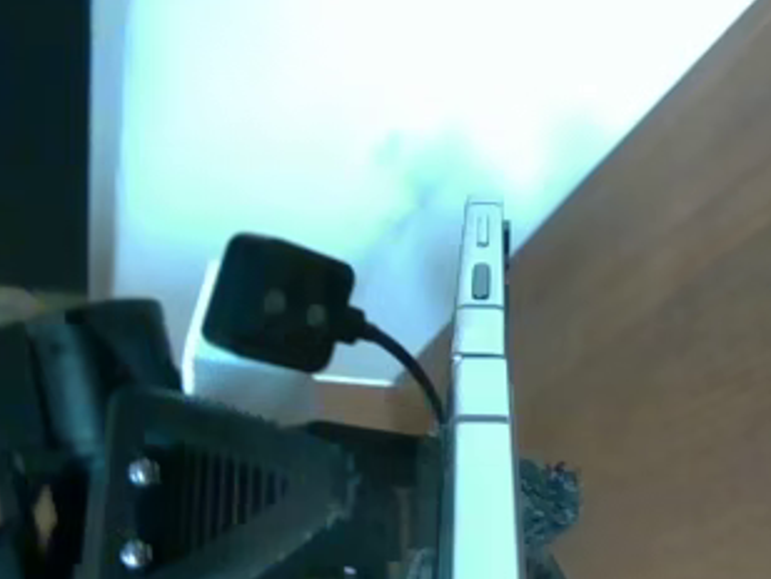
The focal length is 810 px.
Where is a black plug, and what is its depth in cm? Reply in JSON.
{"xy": [280, 318], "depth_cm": 28.8}
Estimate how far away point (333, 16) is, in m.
0.522
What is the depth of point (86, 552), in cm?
21.0
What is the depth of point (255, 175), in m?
0.672
